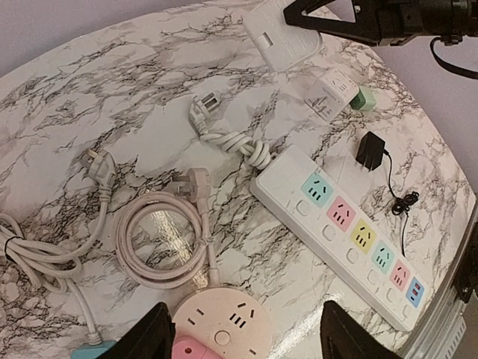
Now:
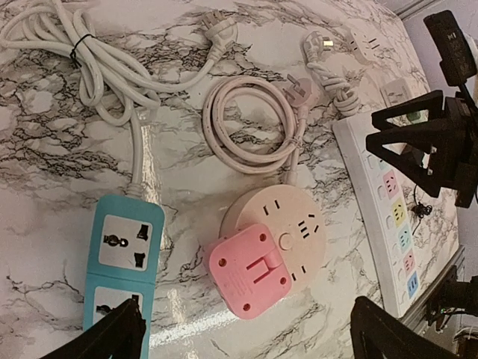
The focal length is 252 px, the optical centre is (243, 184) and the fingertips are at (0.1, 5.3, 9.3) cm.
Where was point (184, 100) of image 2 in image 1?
[100, 248]
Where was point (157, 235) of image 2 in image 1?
out of view
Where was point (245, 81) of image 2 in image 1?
[137, 207]
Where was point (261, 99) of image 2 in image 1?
[161, 211]
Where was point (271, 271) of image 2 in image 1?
out of view
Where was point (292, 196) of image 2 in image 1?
[212, 298]
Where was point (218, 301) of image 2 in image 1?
out of view
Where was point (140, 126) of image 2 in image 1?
[77, 288]
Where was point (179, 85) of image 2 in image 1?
[89, 240]
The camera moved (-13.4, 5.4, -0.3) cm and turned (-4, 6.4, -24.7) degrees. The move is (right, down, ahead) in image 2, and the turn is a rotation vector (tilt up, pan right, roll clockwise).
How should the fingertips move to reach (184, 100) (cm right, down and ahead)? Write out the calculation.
Match in image 1: (100, 248)
Lens distortion: too large to triangulate
Estimated depth ≈ 21.8 cm
Right of the camera ≈ -5.4 cm
Down from the camera ≈ -7.7 cm
Offset = (right, down, depth) - fingertips = (-5.4, -7.7, 21.8) - (0.1, 5.3, 9.3) = (-5.5, -13.0, 12.5) cm
Between the fingers? no
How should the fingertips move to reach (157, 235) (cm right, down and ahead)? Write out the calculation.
Match in image 1: out of view, so can't triangulate
Estimated depth ≈ 16.4 cm
Right of the camera ≈ -5.9 cm
Down from the camera ≈ 3.5 cm
Offset = (right, down, depth) - fingertips = (-5.9, 3.5, 16.4) - (0.1, 5.3, 9.3) = (-6.0, -1.8, 7.1) cm
Between the fingers? no
